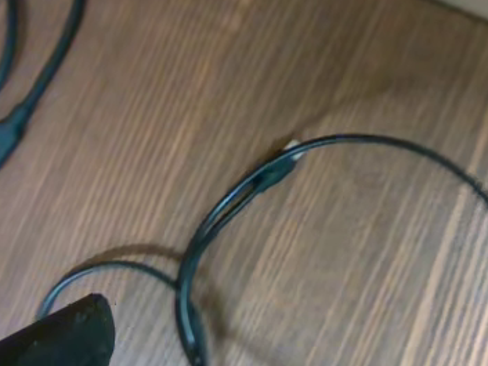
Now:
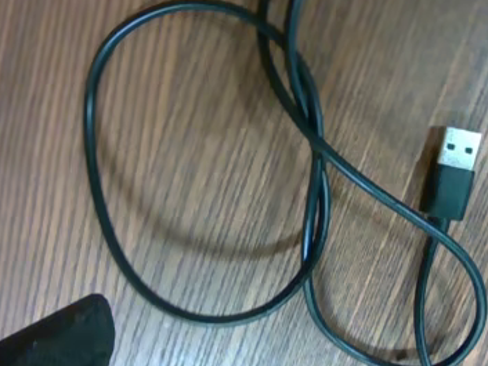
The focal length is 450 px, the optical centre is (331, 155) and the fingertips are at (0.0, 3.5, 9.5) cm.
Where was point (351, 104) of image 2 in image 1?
[250, 338]
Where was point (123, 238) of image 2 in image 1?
out of view
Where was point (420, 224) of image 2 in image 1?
out of view
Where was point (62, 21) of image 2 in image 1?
[47, 259]
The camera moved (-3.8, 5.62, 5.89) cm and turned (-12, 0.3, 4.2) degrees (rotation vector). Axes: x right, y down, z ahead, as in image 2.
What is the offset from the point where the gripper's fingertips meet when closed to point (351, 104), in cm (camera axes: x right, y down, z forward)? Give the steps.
In image 1: (250, 338)
Lens distortion: small
Without the rotation = (250, 338) rotated by (12, -0.3, -4.2) degrees = (262, 241)
Shift in y = 241 − 104 = 137 px
Pixels from centre = 241 − 155 = 86 px
Depth = (focal length × move down − pixels from centre × move ahead) / shift = (450 × 5.62 − 86 × 5.89) / 137 = (2529 − 506.54) / 137 = 2022.46 / 137 = 14.8 cm
Right of the camera = (x − centre x) × depth / focal length = (351 − 331) × 14.8 / 450 = 0.7 cm
Down from the camera = (y − centre y) × depth / focal length = (104 − 155) × 14.8 / 450 = -1.7 cm
Offset = (right, down, depth) − fingertips = (0.7, -1.7, 14.8) − (0.0, 3.5, 9.5) = (0.7, -5.2, 5.3) cm
Between the fingers? no
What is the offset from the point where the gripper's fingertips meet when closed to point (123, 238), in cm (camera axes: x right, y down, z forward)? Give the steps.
In image 1: out of view, so can't triangulate
Depth by eye ≈ 15.0 cm
Right of the camera = (x − centre x) × depth / focal length = (123 − 331) × 15.0 / 450 = -6.9 cm
Down from the camera = (y − centre y) × depth / focal length = (238 − 155) × 15.0 / 450 = 2.8 cm
Offset = (right, down, depth) − fingertips = (-6.9, 2.8, 15.0) − (0.0, 3.5, 9.5) = (-6.9, -0.7, 5.5) cm
Between the fingers? no
